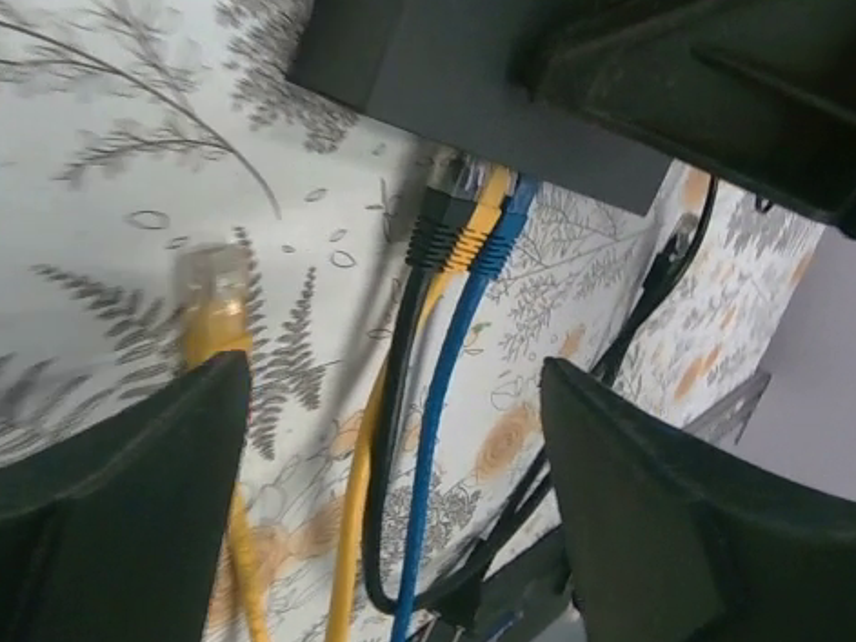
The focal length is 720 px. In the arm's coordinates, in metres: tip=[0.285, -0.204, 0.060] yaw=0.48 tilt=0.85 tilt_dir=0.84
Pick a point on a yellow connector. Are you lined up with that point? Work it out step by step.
Yellow connector: pixel (213, 273)
Spot straight below the gripper: (265, 290)
Error right in the image ≈ -0.013 m
Error up in the image ≈ 0.011 m
Image right, in the arm's axes = (cos(yaw), sin(yaw)) = (cos(0.48), sin(0.48)) = (0.887, 0.462)
Image up, in the arm's axes = (-sin(yaw), cos(yaw)) = (-0.462, 0.887)
Move = error right × image right + error up × image up = -0.013 × (0.887, 0.462) + 0.011 × (-0.462, 0.887) = (-0.017, 0.004) m
Target = tip + move = (0.285, -0.204) + (-0.017, 0.004) = (0.268, -0.200) m
Distance to move = √((-0.017)² + 0.004²) = 0.017 m
Lined up (within 0.02 m)? 0.017 < 0.02, so yes
